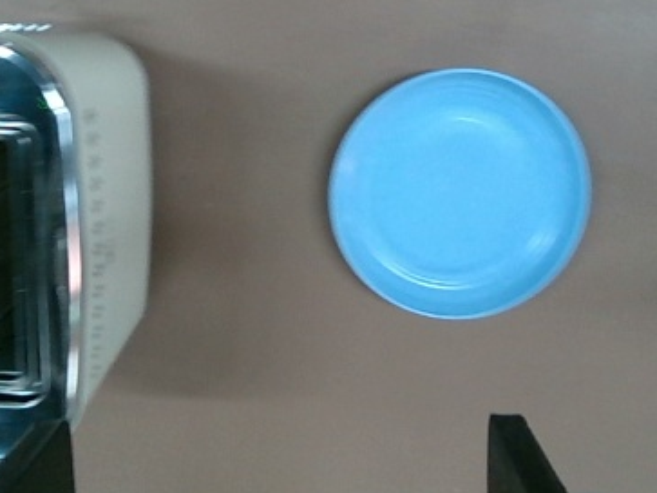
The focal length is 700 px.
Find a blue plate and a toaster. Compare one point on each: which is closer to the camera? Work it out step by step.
Blue plate: pixel (458, 187), depth ≈ 55.6 cm
Toaster: pixel (20, 118), depth ≈ 36.3 cm
Comparison: 36.3 < 55.6
Closer to the camera: toaster
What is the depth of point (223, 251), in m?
0.57
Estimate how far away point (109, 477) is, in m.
0.61
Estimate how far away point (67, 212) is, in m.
0.38
